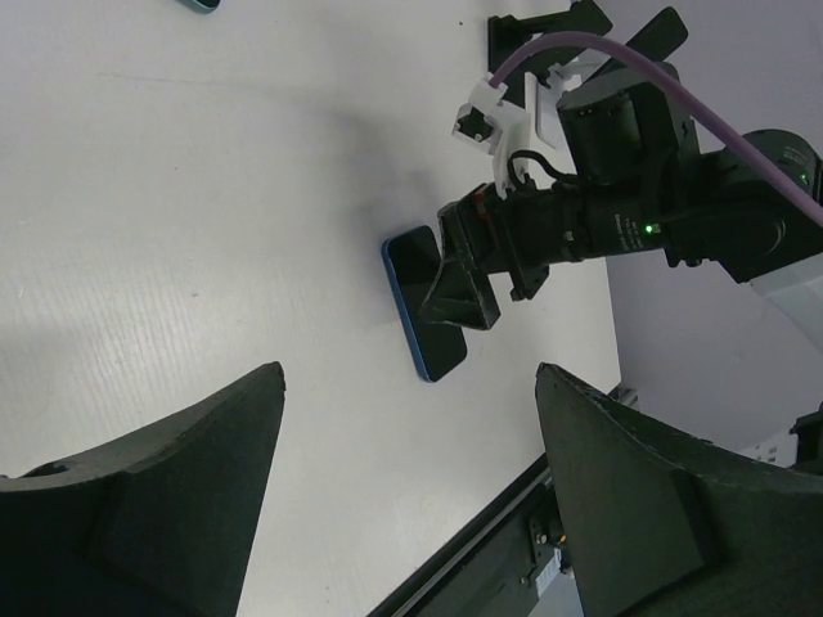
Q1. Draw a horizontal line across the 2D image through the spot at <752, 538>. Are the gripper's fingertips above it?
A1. yes

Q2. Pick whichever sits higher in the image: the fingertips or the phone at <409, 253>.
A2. the phone at <409, 253>

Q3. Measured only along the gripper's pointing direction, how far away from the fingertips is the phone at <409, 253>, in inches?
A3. 10.5in

